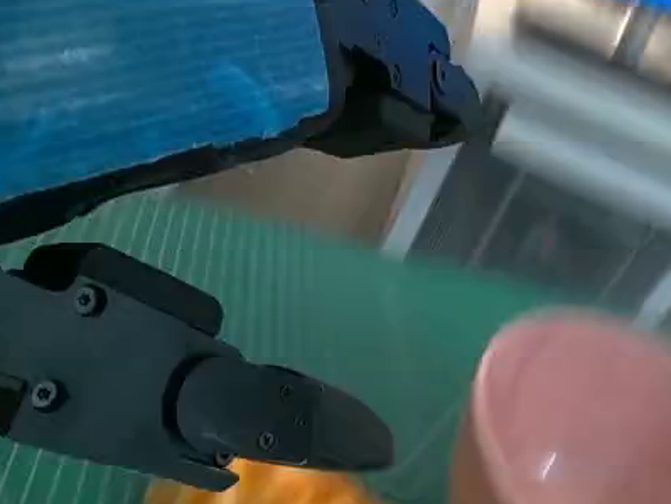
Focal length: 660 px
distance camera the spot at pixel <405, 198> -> 139.6 cm
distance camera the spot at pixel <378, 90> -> 11.0 cm
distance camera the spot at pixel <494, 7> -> 108.0 cm
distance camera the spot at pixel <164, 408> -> 9.1 cm
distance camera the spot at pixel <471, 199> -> 141.1 cm
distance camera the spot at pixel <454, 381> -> 39.9 cm
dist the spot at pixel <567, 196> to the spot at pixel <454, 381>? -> 106.0 cm
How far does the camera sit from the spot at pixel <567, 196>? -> 136.1 cm
